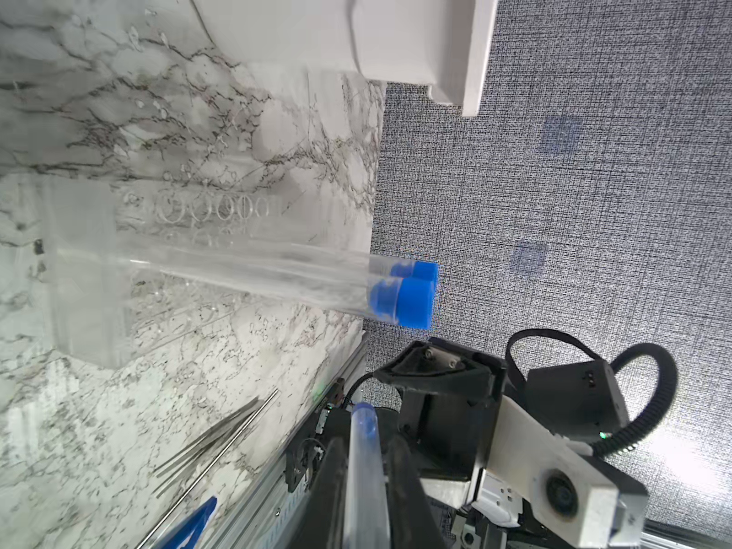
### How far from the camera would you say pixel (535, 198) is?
25.3 inches

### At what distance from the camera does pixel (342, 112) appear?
16.9 inches

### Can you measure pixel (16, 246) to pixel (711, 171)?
35.3 inches

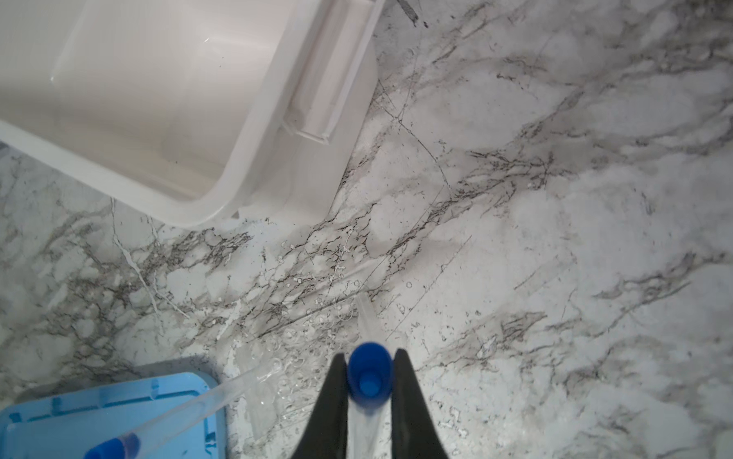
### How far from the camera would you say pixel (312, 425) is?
2.7 inches

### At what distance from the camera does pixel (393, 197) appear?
11.4 inches

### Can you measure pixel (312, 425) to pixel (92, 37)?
16.5 inches

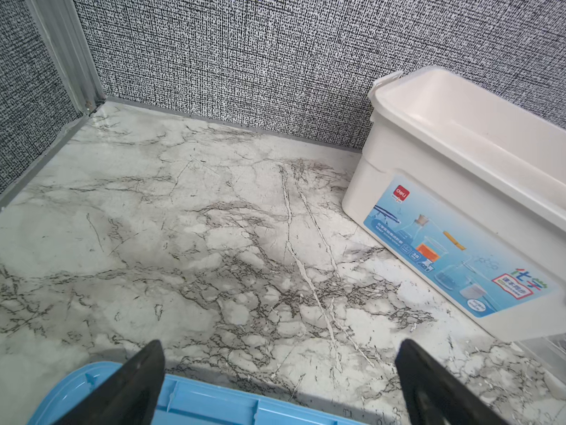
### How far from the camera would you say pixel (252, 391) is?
8.8 inches

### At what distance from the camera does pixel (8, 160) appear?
13.7 inches

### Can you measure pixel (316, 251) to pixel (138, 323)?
8.8 inches

